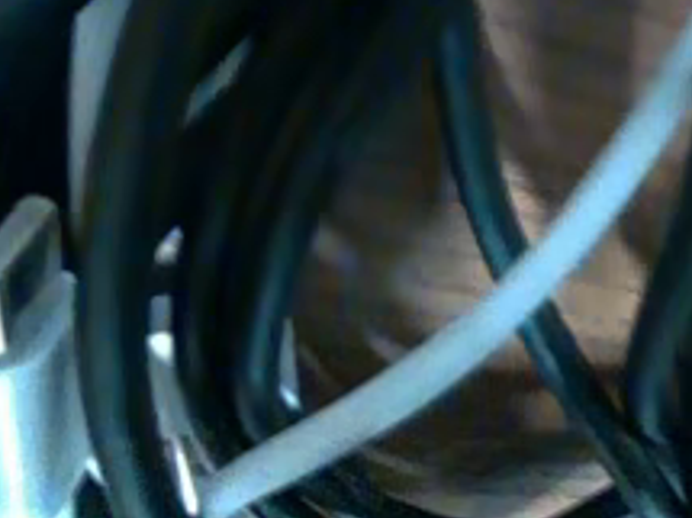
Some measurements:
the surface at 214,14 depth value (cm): 7
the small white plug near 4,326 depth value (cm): 8
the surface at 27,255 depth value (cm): 8
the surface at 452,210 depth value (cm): 11
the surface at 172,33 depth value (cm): 7
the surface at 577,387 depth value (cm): 11
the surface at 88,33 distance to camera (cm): 8
